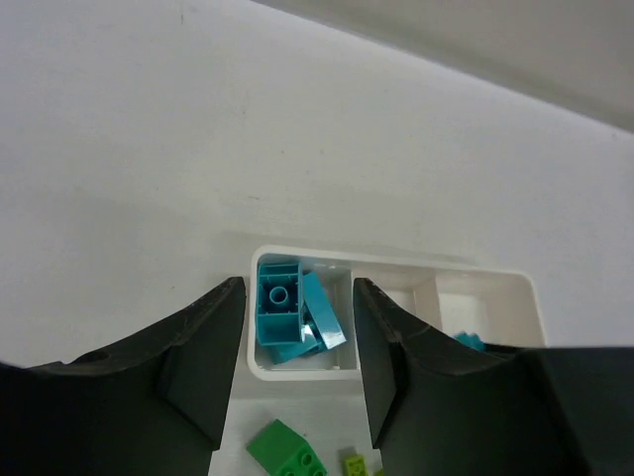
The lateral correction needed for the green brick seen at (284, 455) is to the left.
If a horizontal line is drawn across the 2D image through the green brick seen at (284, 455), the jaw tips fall above it.
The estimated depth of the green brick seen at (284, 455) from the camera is 0.259 meters.
